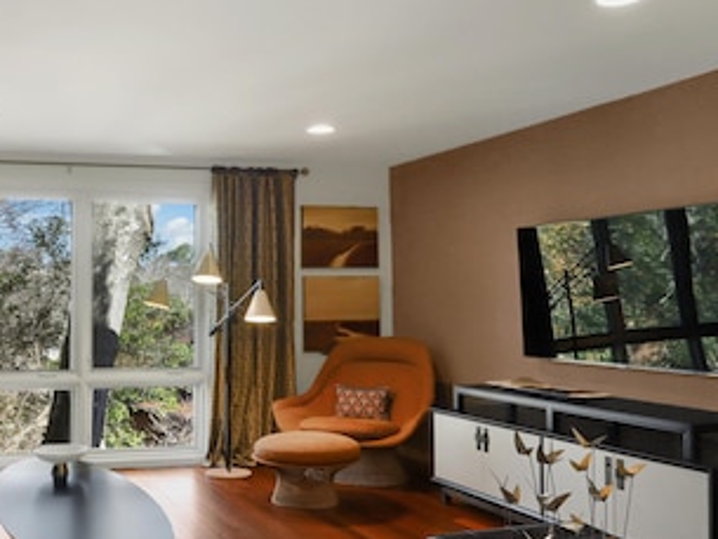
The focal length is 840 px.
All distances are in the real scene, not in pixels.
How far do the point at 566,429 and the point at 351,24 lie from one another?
250 centimetres

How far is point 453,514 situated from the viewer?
5.18 meters

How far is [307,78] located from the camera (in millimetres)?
4070

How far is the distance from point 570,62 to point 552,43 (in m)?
0.36

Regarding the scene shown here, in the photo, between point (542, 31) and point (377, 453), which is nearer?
point (542, 31)

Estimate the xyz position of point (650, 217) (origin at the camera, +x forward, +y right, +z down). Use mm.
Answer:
(4507, 1415, -257)

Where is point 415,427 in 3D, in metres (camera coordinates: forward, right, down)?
(5.58, 0.34, 1.02)

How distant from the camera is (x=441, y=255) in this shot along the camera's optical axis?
20.6 ft

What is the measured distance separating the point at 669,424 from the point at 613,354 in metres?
0.84

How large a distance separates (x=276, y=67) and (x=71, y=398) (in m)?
3.35

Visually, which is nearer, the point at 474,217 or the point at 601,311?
the point at 601,311

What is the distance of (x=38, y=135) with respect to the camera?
16.8ft

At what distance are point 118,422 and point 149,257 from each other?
1.28 meters

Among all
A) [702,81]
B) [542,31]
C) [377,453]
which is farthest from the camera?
[377,453]

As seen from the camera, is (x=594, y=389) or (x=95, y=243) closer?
(x=594, y=389)

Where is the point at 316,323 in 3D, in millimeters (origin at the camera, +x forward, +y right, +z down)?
(6628, -351, 425)

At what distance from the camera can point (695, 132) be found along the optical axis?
14.4 feet

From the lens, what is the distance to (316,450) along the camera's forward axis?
5076 mm

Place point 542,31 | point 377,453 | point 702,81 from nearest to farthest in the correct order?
1. point 542,31
2. point 702,81
3. point 377,453

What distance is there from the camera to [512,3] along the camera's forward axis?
3.15 meters

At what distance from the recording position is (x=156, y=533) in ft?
11.2

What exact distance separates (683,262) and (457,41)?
163 centimetres

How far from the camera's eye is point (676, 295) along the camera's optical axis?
4384 millimetres
